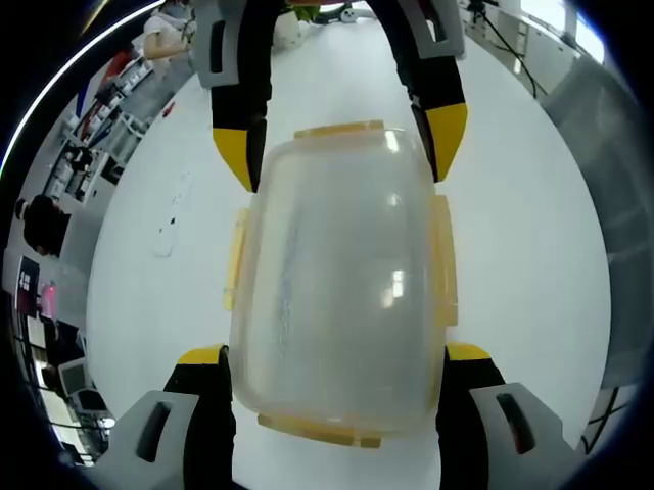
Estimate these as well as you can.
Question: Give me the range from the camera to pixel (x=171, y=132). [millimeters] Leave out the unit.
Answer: 407

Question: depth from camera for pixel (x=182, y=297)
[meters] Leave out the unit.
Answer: 0.204

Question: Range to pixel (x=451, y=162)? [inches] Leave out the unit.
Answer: 3.6

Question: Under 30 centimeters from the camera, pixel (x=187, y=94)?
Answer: no

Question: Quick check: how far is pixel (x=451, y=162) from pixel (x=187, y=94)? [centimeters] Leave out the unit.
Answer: 91.2

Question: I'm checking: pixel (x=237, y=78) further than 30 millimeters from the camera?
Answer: yes

